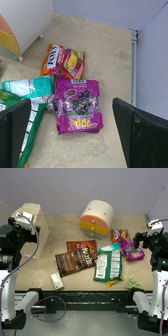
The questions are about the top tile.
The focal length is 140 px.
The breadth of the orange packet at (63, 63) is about 0.142 m.
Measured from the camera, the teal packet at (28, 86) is 0.426 m away.
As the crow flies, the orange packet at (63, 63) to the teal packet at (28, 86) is 0.139 m.
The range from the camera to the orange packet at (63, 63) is 0.468 m.
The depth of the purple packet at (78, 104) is 0.409 m.
